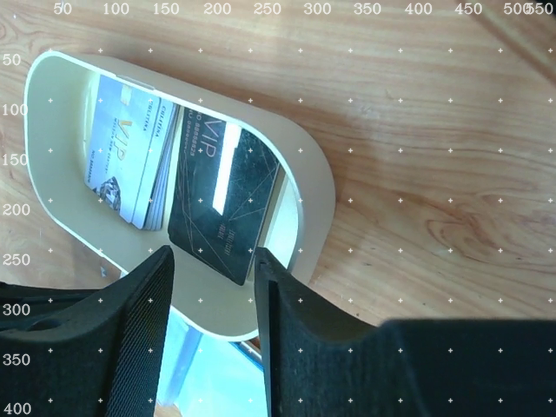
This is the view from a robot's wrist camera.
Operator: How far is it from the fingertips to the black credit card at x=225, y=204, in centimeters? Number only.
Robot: 5.0
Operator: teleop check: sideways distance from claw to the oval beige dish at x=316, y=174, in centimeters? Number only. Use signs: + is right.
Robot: 4.1
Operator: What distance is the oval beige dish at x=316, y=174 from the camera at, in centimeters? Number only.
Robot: 15.1
